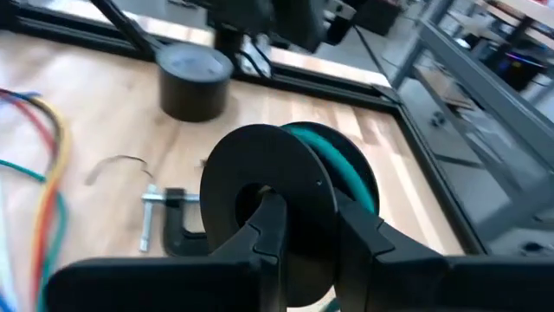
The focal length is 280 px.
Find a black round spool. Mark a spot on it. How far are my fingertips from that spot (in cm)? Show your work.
Where the fingertips would meet: at (303, 201), depth ≈ 10.9 cm
Black round spool: at (195, 66), depth ≈ 39.8 cm
Ahead = object depth − fingertip depth = 39.8 − 10.9 = 28.9 cm
Right of the fingertips ≈ -12.6 cm
Down from the fingertips ≈ -14.3 cm
Total distance = √(ahead² + right² + down²) = √(28.9² + (-12.6)² + (-14.3)²) = 34.6 cm
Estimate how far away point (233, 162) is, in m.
0.11
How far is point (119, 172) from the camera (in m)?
0.33
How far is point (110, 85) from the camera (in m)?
0.44
